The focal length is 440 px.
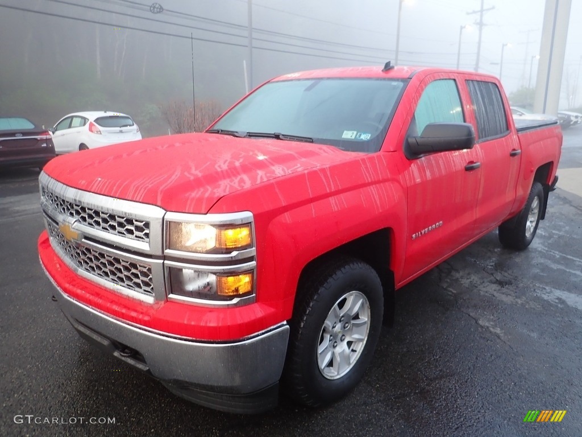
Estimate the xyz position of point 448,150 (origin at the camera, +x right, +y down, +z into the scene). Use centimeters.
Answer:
(98, -42, 275)

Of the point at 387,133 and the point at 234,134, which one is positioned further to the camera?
the point at 234,134

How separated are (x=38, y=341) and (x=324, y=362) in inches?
82.2

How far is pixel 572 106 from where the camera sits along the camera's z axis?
7856cm

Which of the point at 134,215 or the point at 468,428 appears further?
the point at 468,428

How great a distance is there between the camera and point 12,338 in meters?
3.12

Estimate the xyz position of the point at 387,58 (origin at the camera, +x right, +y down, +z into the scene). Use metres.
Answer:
(14.77, -24.39, 67.38)

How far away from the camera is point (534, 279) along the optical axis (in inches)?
171

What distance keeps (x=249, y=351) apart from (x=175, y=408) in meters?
0.90

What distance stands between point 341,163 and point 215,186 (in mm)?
754

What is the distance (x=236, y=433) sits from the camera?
2.27 m

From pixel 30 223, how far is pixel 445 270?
546cm

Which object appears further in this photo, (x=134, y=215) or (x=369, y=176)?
(x=369, y=176)

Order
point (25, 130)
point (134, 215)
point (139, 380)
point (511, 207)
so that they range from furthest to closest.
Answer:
point (25, 130)
point (511, 207)
point (139, 380)
point (134, 215)

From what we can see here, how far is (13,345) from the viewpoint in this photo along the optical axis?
3023 mm

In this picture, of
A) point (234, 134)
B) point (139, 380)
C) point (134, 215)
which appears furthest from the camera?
point (234, 134)

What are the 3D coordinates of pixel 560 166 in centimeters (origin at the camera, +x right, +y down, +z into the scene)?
(765, -148, 1257)

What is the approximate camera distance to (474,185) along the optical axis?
342 cm

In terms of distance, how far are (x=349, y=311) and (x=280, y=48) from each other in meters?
65.2

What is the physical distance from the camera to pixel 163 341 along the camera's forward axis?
184cm

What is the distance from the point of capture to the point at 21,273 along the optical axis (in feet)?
14.0

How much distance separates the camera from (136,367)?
2.04m

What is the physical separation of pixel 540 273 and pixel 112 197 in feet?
13.8
